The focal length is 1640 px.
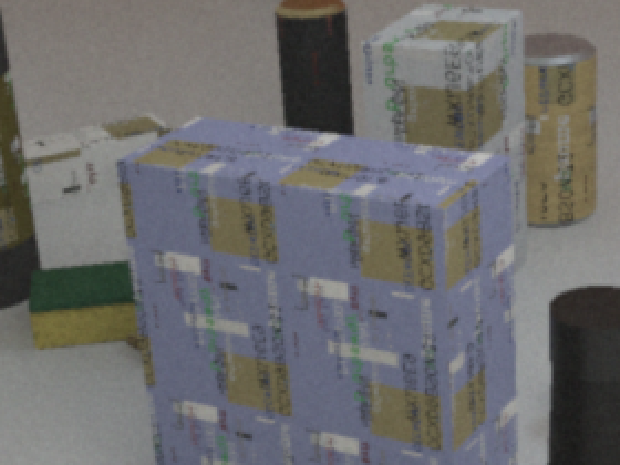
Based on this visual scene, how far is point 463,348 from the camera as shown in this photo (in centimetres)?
69.7

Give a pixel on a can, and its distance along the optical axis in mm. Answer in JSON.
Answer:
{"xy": [315, 65], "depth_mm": 1210}

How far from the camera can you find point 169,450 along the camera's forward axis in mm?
794

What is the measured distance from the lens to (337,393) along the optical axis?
72.5 cm

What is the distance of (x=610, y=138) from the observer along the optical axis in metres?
1.295

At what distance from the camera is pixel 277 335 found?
731 millimetres

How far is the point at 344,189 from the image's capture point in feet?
2.257
